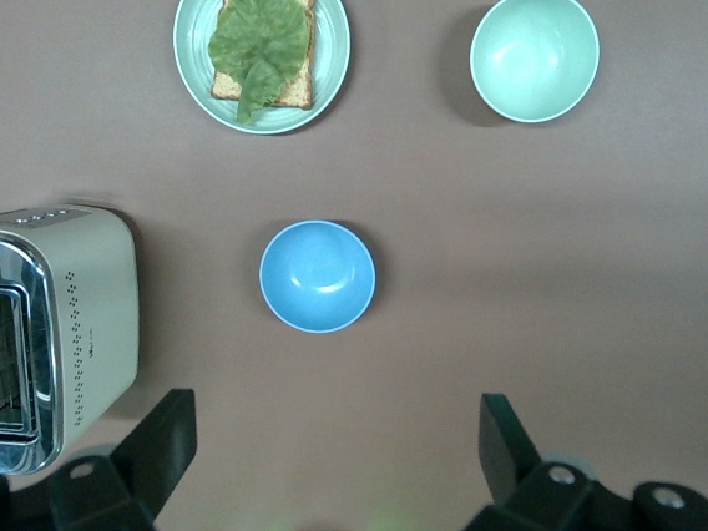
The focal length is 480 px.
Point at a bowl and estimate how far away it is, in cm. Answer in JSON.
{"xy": [535, 51], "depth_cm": 54.5}
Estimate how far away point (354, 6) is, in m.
0.552
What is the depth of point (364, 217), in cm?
60.1
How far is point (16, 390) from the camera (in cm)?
48.3
